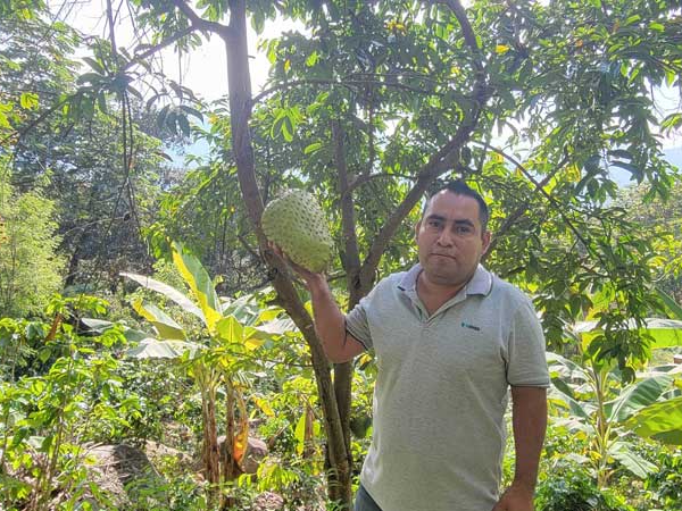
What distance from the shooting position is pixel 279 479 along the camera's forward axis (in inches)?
109

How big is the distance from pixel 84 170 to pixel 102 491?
925 cm

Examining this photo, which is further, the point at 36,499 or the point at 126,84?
the point at 36,499

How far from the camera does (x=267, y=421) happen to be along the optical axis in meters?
5.34

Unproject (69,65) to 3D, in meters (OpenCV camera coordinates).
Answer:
(-1.90, -1.34, 3.92)

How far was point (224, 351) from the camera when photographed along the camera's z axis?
9.15 feet

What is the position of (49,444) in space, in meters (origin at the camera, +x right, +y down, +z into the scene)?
(-1.28, 0.83, 2.46)

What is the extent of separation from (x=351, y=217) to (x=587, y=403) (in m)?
3.53

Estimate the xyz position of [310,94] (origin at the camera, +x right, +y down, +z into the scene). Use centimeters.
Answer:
(-13, -70, 238)

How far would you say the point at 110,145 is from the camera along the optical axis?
417cm

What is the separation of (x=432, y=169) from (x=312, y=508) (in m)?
2.17

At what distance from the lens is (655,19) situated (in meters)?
2.19

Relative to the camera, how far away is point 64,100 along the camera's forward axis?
4.99 ft

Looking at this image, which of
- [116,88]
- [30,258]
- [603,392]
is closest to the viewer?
[116,88]

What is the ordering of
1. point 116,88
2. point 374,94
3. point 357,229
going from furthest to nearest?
point 357,229
point 374,94
point 116,88

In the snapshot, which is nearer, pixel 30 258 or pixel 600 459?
pixel 600 459

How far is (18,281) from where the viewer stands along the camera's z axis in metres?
6.60

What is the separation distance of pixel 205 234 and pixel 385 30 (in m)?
1.35

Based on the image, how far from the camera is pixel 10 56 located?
30.5ft

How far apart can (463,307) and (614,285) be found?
833 mm

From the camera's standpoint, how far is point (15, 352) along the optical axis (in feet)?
10.0

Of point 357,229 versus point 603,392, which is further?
point 603,392

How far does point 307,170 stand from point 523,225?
109 cm
